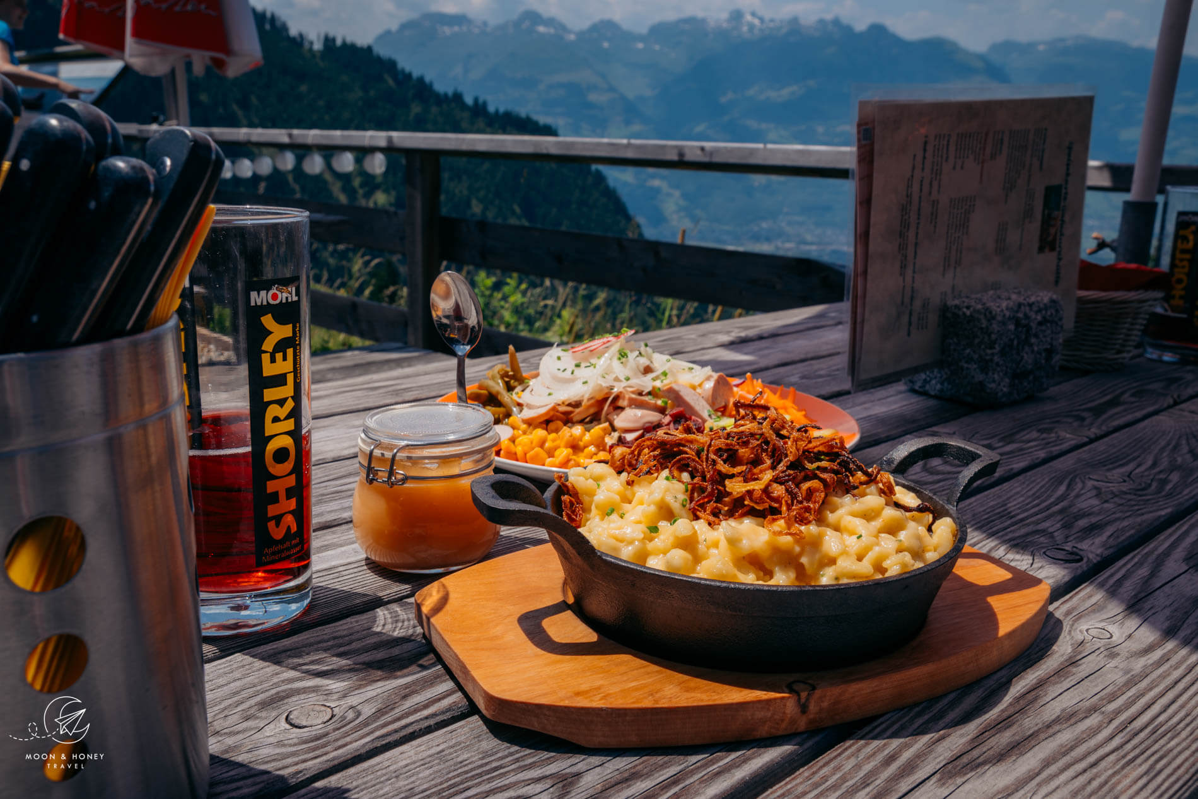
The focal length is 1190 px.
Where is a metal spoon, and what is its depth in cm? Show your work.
Location: (456, 319)
Edge pixels: (449, 272), (465, 403)
Span in pixels = √((465 - 449)² + (403 - 272)²) = 132 px
True span ≈ 8.4 cm
Depth = focal length × true span / span in pixels = 1190 × 8.4 / 132 = 75.7 cm
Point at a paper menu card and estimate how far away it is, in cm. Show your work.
Location: (959, 215)
Edge pixels: (850, 374), (1067, 96)
Span in pixels = √((1067 - 850)² + (374 - 96)²) = 353 px
True span ≈ 28.4 cm
Depth = focal length × true span / span in pixels = 1190 × 28.4 / 353 = 95.7 cm
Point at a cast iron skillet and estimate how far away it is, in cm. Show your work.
Location: (744, 606)
Edge pixels: (482, 513), (938, 588)
Span in pixels = √((938 - 482)² + (588 - 513)²) = 462 px
True span ≈ 20.7 cm
Depth = focal length × true span / span in pixels = 1190 × 20.7 / 462 = 53.3 cm
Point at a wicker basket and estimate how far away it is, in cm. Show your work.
Location: (1107, 328)
Edge pixels: (1063, 367), (1160, 291)
Span in pixels = √((1160 - 1063)² + (367 - 291)²) = 123 px
True span ≈ 11.4 cm
Depth = focal length × true span / span in pixels = 1190 × 11.4 / 123 = 110.3 cm
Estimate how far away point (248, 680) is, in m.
0.539
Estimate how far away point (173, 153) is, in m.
0.399
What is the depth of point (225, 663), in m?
0.552
